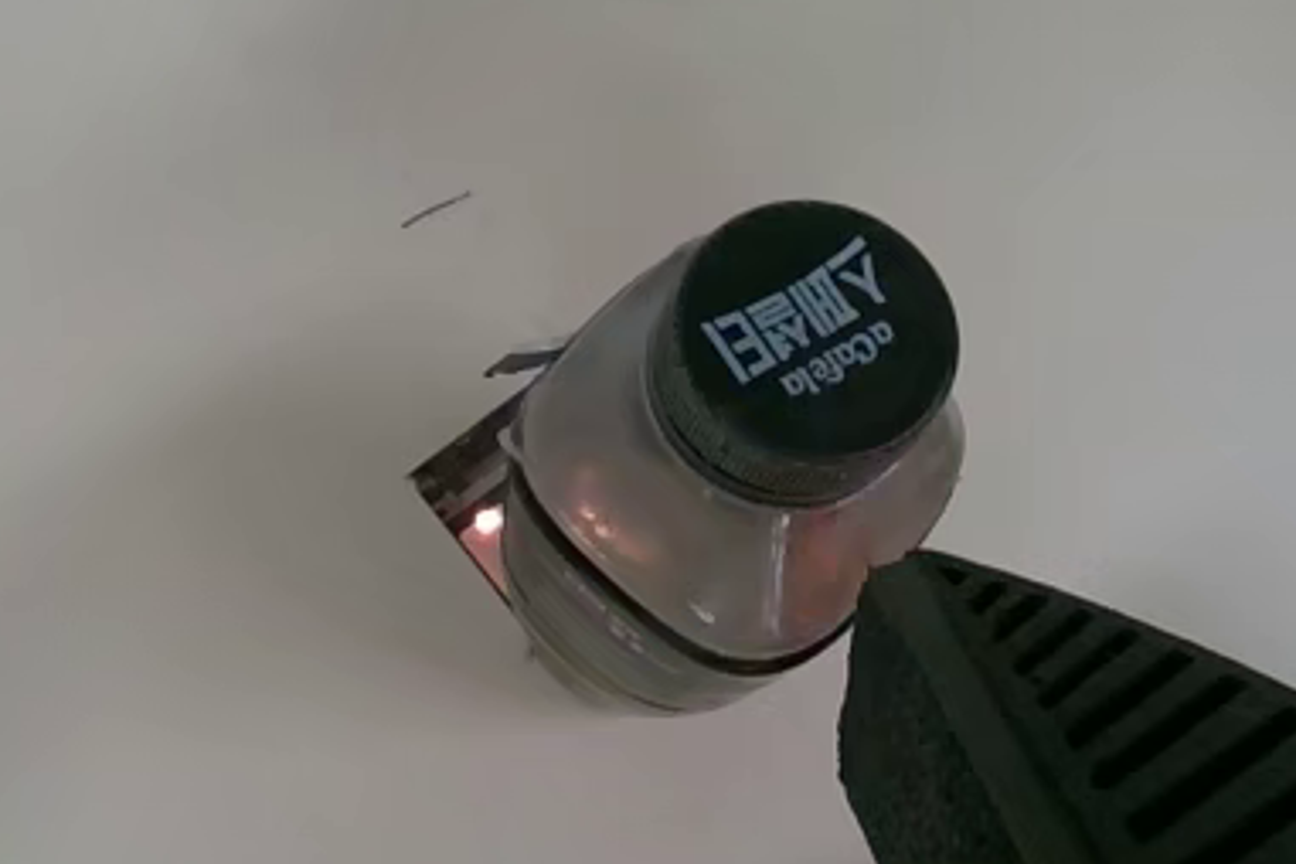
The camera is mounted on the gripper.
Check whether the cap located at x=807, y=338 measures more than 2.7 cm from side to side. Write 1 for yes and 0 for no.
1
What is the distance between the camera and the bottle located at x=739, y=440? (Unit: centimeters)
17.1 cm.
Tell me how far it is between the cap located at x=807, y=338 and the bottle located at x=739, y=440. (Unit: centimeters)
1.7 cm.
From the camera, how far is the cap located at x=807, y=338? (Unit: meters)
0.175 m.
